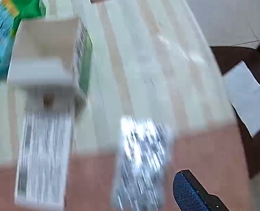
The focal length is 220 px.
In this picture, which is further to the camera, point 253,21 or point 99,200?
point 253,21

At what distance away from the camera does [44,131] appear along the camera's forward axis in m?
0.255

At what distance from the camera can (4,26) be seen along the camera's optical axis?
260 mm

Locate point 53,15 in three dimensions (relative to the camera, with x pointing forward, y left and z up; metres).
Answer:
(0.301, 0.113, 0.141)

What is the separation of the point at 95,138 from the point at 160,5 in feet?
0.692

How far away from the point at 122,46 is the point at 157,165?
156 mm

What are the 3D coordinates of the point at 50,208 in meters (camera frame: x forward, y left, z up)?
(0.230, 0.091, -0.127)

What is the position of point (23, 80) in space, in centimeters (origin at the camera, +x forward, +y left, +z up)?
(20.1, 10.7, 2.6)

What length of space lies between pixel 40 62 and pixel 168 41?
0.168m

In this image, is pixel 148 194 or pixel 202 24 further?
pixel 202 24

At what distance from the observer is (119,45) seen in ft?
0.924

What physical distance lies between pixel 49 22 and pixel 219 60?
54.0cm

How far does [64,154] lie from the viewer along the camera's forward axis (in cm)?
24.7

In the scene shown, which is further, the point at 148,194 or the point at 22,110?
the point at 22,110

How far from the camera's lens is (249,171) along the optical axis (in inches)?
20.38

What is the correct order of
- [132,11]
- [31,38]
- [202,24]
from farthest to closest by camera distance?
1. [202,24]
2. [132,11]
3. [31,38]

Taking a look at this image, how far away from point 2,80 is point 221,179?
324 millimetres

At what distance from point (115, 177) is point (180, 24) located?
0.219 meters

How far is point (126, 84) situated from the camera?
0.875ft

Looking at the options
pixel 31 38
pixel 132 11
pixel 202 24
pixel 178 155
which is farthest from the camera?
pixel 202 24

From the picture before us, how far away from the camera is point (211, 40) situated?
3.518 feet

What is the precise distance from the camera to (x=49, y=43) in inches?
8.12

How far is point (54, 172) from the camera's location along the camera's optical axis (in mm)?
241
